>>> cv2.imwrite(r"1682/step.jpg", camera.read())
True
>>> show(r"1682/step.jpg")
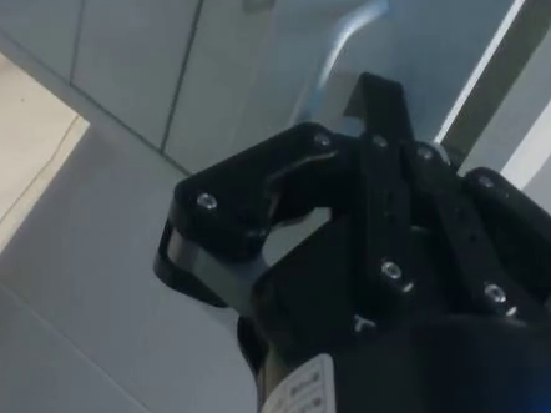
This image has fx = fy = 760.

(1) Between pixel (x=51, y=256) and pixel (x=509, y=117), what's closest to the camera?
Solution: pixel (x=509, y=117)
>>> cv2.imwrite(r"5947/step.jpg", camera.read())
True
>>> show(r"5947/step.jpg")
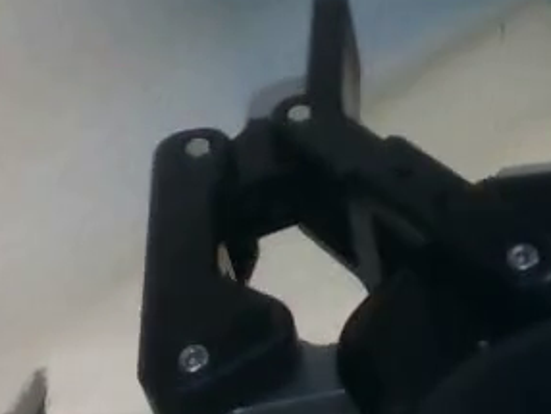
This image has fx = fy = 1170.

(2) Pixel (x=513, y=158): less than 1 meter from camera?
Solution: yes
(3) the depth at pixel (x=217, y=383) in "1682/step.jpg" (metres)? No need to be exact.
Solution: ~1.3 meters
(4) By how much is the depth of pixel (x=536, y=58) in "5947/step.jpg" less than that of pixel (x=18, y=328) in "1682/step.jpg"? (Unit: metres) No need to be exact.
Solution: 0.8 meters
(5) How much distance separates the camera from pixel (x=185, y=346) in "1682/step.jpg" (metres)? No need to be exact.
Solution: ~1.3 meters
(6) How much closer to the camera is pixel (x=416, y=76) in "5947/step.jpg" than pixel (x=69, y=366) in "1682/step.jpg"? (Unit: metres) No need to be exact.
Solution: 0.8 meters
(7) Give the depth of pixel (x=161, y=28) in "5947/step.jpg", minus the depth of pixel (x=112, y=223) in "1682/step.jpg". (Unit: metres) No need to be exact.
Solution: -0.8 meters
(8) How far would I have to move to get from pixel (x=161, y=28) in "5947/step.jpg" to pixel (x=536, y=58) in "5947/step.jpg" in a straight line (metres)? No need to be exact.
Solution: ~0.2 meters
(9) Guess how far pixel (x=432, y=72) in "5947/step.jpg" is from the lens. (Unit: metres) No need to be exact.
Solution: ~0.6 meters
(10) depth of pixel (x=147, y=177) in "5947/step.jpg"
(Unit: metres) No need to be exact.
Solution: ~0.5 meters
